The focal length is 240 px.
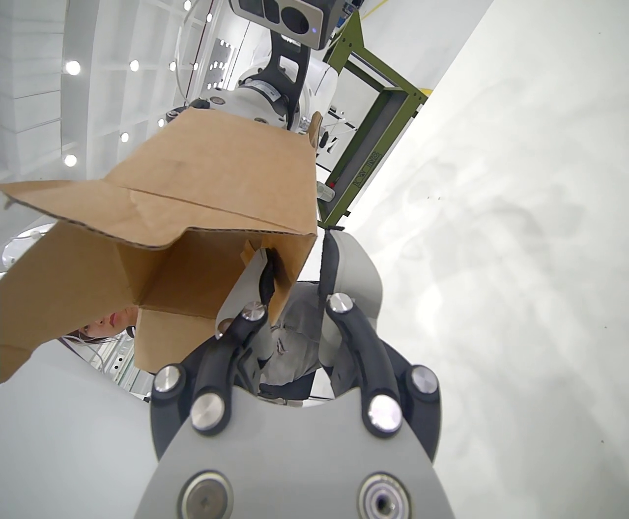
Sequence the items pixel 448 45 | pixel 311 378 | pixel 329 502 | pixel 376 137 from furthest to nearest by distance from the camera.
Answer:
pixel 448 45 → pixel 376 137 → pixel 311 378 → pixel 329 502

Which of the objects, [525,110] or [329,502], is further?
[525,110]

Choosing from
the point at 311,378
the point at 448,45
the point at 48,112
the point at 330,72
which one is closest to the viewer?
the point at 330,72

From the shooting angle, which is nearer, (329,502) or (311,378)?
(329,502)

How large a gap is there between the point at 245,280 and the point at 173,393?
0.06m

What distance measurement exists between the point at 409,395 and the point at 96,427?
14.09 inches

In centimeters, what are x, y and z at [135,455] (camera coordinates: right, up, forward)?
(-19.6, -24.1, 26.3)

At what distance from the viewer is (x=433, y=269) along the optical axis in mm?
317

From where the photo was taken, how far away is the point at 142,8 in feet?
11.66

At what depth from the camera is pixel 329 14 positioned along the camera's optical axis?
0.12 meters

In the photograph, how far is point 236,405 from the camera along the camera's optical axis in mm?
60

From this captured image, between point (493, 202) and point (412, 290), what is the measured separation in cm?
15.3

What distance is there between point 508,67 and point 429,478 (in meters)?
0.47

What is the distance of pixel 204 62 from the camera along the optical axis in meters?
5.02

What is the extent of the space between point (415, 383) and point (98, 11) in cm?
523.4

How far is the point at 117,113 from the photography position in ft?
13.60

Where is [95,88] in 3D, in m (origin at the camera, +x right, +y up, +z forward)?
(-3.251, 2.610, 3.476)

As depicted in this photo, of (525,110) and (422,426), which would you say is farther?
(525,110)

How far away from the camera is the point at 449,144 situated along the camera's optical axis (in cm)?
35.9

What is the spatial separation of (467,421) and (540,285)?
147 millimetres

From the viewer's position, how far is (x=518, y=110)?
0.26 metres

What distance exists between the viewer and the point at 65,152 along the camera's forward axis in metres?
3.50

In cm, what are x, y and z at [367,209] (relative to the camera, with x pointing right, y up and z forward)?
(15.1, 10.1, 54.1)
